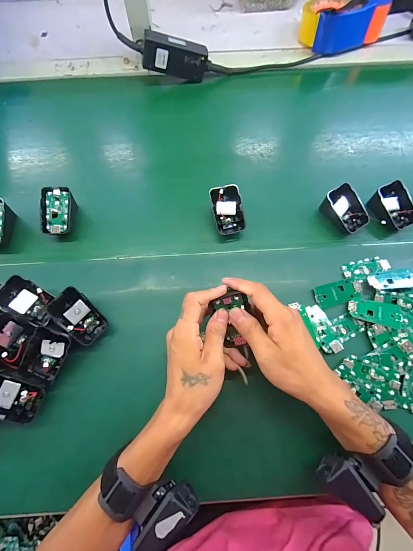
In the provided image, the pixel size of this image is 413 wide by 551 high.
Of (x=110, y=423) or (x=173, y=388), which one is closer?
(x=173, y=388)

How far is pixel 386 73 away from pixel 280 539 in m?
0.866

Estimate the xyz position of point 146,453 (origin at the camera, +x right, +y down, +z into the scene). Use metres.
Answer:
(-0.056, 0.166, 0.252)

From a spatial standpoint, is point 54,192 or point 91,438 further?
point 54,192

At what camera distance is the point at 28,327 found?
1.110ft

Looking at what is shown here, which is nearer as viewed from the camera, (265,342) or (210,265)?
(265,342)

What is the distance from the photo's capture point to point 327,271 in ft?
1.256

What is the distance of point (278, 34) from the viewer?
0.591 meters

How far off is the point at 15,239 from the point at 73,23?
0.551 meters

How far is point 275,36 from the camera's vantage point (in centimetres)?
59.0

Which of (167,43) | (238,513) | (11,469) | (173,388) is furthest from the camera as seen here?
(167,43)

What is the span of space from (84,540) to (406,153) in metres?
0.673

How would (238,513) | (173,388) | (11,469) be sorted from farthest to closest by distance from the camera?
(238,513) > (11,469) > (173,388)

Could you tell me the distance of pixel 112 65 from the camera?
21.53 inches

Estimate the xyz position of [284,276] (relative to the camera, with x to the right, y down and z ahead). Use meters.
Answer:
(0.110, 0.002, 0.382)

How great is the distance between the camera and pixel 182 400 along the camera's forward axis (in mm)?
260

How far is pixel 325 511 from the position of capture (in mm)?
382

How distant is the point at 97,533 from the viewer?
9.60 inches

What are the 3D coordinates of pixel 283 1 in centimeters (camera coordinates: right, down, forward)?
(17.0, -60.8, 60.0)

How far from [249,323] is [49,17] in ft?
2.739

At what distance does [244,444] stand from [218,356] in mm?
129

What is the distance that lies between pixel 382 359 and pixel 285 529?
249mm

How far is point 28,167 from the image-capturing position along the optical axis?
1.515ft
